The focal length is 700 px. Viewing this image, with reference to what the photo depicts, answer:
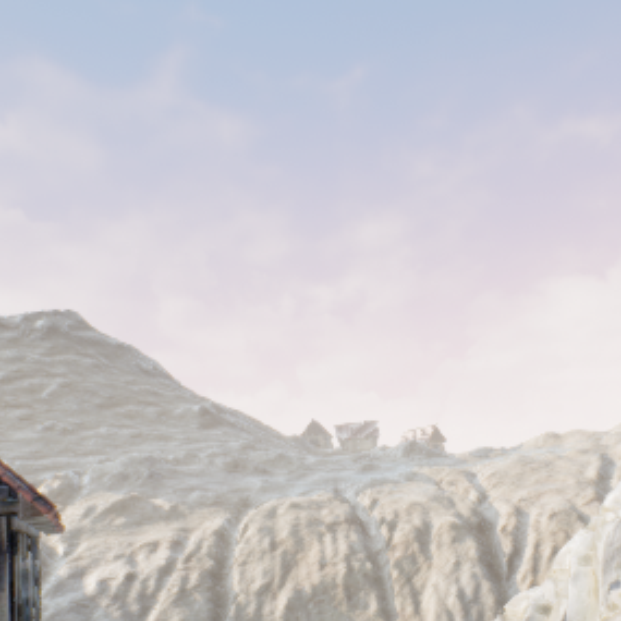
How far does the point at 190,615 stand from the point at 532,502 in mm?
23191

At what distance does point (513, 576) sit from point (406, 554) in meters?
6.44

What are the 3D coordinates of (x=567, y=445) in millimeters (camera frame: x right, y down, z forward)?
(24808, 13318, 64418)

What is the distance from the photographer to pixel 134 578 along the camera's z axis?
41096 mm

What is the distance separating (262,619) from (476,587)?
11.5 meters

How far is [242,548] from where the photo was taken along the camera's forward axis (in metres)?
43.8

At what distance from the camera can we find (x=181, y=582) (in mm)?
39498

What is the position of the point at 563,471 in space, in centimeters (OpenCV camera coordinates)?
(1932, 1254, 5090)

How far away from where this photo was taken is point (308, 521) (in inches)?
1825

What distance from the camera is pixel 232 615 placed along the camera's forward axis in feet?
120

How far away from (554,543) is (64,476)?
42183mm

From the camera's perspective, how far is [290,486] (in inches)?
2420

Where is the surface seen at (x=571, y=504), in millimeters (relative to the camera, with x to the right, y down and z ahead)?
(16856, 12663, 42719)

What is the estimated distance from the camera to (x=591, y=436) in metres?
67.4

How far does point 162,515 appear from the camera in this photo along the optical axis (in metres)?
52.8

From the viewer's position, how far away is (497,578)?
37.8 m

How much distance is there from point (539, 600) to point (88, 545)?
97.8 ft

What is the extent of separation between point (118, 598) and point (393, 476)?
1268 inches
